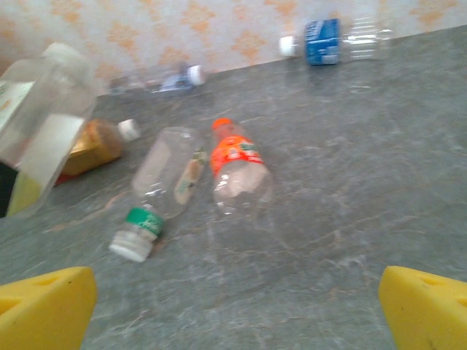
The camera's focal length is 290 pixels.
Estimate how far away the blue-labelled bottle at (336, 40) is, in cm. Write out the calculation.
Real span: about 16.4 cm
Edge pixels: (279, 47), (392, 35)
Span in pixels = sqrt((392 - 279)^2 + (47 - 35)^2) = 114 px
Depth = focal length * real span / span in pixels = 290 * 16.4 / 114 = 41.7 cm
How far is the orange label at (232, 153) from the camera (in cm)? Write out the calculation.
Real span: about 5.4 cm
Edge pixels: (211, 159), (255, 147)
Span in pixels = sqrt((255 - 211)^2 + (159 - 147)^2) = 46 px
Depth = focal length * real span / span in pixels = 290 * 5.4 / 46 = 34.0 cm
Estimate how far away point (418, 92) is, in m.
0.377
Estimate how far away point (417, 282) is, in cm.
7.7
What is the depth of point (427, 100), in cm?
36.4
